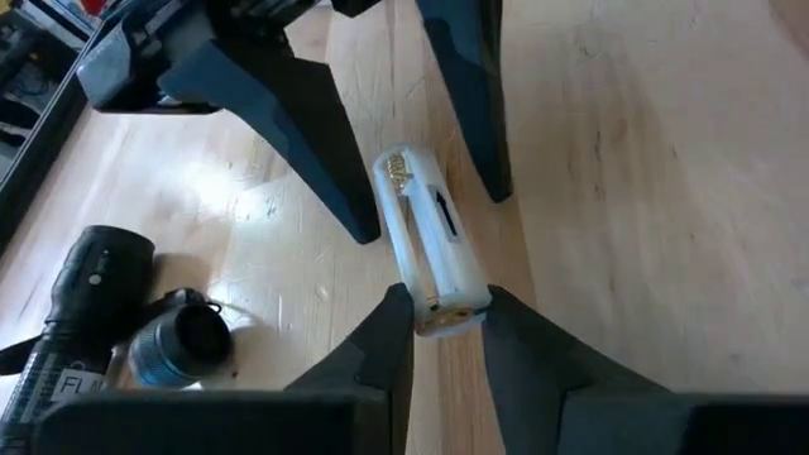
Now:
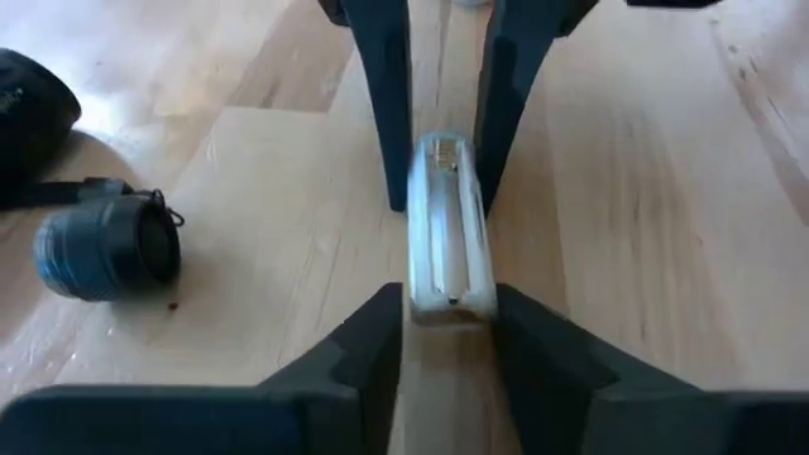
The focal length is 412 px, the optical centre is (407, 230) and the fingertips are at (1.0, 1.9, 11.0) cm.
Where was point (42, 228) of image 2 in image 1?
[130, 350]
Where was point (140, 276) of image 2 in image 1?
[192, 365]
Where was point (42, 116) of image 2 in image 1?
[126, 263]
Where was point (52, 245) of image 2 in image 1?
[135, 363]
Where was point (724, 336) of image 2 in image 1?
[711, 258]
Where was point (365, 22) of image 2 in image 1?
[247, 106]
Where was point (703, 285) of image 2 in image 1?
[681, 205]
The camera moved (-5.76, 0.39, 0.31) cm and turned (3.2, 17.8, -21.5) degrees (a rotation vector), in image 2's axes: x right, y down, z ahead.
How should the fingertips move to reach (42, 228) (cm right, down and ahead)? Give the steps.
Match in image 1: (130, 350)
Lens distortion: small
With the camera's turn undone = (130, 350) rotated by (-3.2, -17.8, 21.5) degrees = (-164, 241)
Disparity in x = -164 - 42 = -206 px
Pixels from centre = -164 - 407 = -571 px
Depth = (focal length * move right - pixels from centre * move ahead) / disparity = (412 * (-5.76) - (-571) * 0.31) / (-206) = (-2373.12 - (-177.01)) / (-206) = -2196.11 / (-206) = 10.7 cm
Right of the camera ≈ -9.7 cm
Down from the camera ≈ -0.1 cm
From the fingertips = (right, down, depth) - fingertips = (-9.7, -0.1, 10.7) - (1.0, 1.9, 11.0) = (-10.7, -2.0, -0.3) cm
Between the fingers? no
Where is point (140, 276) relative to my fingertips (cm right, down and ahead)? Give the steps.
Match in image 1: (192, 365)
Lens distortion: small
With the camera's turn undone = (192, 365) rotated by (-3.2, -17.8, 21.5) degrees = (-70, 289)
Disparity in x = -70 - 140 = -210 px
Pixels from centre = -70 - 407 = -477 px
Depth = (focal length * move right - pixels from centre * move ahead) / disparity = (412 * (-5.76) - (-477) * 0.31) / (-210) = (-2373.12 - (-147.87)) / (-210) = -2225.25 / (-210) = 10.6 cm
Right of the camera = (x - centre x) * depth / focal length = (140 - 407) * 10.6 / 412 = -6.9 cm
Down from the camera = (y - centre y) * depth / focal length = (276 - 230) * 10.6 / 412 = 1.2 cm
From the fingertips = (right, down, depth) - fingertips = (-6.9, 1.2, 10.6) - (1.0, 1.9, 11.0) = (-7.9, -0.7, -0.4) cm
Between the fingers? no
